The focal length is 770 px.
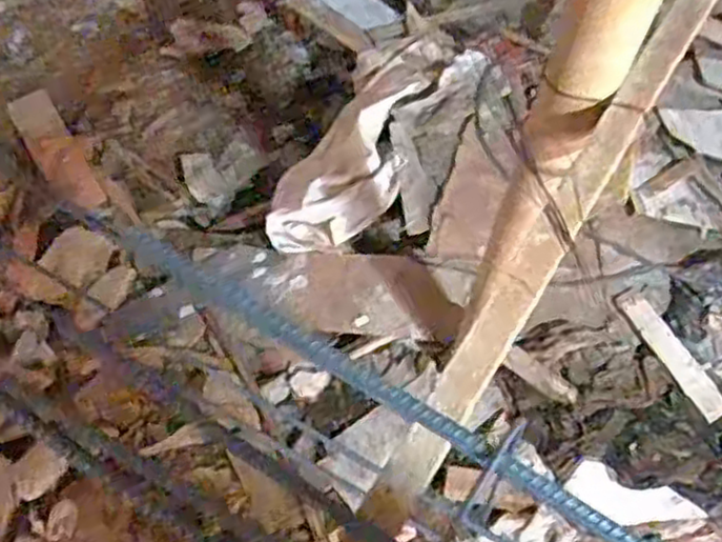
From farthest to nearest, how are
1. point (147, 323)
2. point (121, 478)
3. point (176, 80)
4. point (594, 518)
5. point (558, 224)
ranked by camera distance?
point (176, 80), point (147, 323), point (121, 478), point (594, 518), point (558, 224)

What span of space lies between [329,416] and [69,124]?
960 mm

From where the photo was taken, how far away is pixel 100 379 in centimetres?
153.3

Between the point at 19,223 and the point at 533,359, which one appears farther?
the point at 19,223

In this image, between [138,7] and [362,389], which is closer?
[362,389]

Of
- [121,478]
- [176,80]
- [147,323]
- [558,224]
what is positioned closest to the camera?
[558,224]

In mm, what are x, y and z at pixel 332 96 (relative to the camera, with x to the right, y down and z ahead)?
(-66, -405, 1800)

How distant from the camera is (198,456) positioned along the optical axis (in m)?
1.449

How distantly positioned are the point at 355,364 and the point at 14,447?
680 mm

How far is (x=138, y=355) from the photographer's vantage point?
5.101 feet

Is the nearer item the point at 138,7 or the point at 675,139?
the point at 675,139

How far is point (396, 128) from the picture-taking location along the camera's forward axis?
1521mm

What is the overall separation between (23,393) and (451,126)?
39.07 inches

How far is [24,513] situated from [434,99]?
1102mm

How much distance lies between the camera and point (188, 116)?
1.875 m

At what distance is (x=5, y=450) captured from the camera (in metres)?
1.469

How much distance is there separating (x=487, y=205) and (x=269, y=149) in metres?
0.570

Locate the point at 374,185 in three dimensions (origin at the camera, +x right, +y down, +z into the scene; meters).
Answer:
(0.026, -0.164, 1.491)

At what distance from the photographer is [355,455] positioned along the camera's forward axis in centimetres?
142.8

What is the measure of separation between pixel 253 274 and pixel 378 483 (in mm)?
495

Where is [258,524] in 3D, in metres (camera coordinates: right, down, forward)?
(-0.188, 0.463, 1.386)

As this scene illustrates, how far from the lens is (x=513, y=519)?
1.294 meters

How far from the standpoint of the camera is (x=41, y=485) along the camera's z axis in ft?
4.693
